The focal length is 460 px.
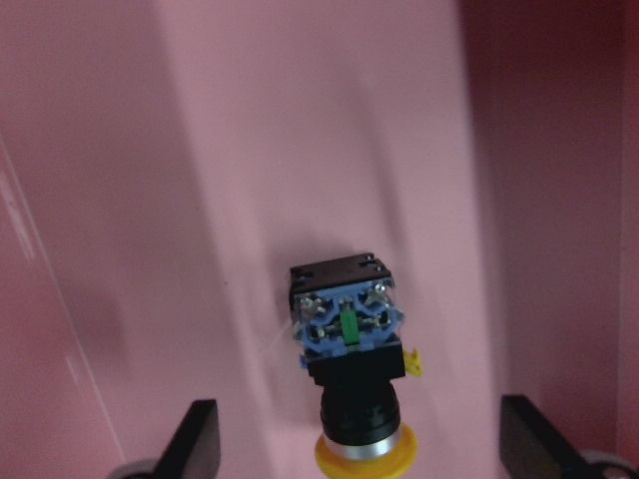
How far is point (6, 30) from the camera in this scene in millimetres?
142

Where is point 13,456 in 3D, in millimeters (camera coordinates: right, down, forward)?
(-92, 64, 137)

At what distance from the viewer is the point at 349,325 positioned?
6.02 inches

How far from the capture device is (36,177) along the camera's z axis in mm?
155

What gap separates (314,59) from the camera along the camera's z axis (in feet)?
0.508

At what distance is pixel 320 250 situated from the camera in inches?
6.85

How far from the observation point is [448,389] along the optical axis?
19.8 cm

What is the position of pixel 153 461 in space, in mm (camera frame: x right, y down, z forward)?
(-69, 90, 190)

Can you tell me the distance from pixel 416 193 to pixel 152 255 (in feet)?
0.325

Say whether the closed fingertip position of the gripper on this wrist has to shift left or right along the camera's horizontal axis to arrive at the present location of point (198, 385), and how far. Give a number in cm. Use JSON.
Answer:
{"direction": "left", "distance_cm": 6.1}

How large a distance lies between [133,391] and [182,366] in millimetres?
22

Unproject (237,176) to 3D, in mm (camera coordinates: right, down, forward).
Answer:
(-29, -23, 163)

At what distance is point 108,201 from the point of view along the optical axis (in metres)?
0.160

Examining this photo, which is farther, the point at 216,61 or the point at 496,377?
the point at 496,377

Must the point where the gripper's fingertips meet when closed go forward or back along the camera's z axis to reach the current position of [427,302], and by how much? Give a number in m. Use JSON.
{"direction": "forward", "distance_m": 0.025}

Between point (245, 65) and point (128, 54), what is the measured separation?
0.121ft

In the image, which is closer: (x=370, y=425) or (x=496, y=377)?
(x=370, y=425)

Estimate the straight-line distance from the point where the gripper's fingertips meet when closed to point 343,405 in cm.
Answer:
0.4

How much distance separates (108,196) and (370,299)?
0.097m

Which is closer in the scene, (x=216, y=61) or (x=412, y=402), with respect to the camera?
(x=216, y=61)

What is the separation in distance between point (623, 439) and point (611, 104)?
5.98 inches

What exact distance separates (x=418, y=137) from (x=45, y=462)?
0.547ft

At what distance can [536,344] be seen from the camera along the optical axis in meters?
0.196

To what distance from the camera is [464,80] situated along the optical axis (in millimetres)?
162

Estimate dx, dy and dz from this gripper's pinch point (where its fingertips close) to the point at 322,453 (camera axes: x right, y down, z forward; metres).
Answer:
(-0.011, 0.022, 0.012)
